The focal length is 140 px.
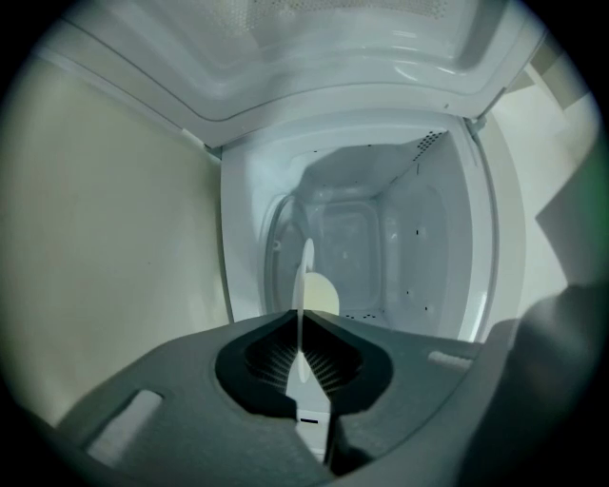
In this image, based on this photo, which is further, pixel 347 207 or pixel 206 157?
pixel 347 207

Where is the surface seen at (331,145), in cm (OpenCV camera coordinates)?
(2.5, -8.4, 11.0)

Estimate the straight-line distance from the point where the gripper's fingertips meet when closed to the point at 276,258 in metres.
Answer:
0.06

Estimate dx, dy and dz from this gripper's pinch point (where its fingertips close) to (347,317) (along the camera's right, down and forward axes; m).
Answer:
(0.100, 0.128, 0.202)

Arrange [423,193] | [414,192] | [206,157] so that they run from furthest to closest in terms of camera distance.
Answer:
[414,192]
[423,193]
[206,157]

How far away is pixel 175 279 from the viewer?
8.8 centimetres

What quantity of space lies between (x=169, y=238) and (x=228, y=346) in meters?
0.09

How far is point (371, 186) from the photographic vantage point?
26.2 cm

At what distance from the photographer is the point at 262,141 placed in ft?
0.34

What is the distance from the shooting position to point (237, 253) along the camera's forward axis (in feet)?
0.38

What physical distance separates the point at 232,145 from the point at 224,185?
0.123 ft

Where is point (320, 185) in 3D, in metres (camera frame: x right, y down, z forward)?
(0.035, -0.111, 0.268)

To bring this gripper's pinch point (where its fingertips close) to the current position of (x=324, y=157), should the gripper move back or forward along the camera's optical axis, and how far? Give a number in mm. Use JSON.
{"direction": "forward", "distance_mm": 58}

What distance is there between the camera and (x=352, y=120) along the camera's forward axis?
0.273 ft

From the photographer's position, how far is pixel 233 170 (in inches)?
4.41

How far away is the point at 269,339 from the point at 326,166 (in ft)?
0.70

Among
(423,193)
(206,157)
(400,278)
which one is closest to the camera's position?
(206,157)

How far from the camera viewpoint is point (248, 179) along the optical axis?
113 millimetres

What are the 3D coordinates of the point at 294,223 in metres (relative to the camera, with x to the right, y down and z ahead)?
(-0.012, -0.029, 0.218)

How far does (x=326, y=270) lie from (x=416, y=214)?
23.5cm

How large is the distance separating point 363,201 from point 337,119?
0.860ft

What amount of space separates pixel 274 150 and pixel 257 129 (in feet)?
0.08

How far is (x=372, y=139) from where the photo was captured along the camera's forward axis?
0.10 metres

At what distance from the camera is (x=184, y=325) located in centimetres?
8.6

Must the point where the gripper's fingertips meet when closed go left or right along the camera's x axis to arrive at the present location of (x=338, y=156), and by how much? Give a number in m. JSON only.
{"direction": "right", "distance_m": 0.037}

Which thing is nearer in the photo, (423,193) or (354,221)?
(423,193)

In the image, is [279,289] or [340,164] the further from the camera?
[340,164]
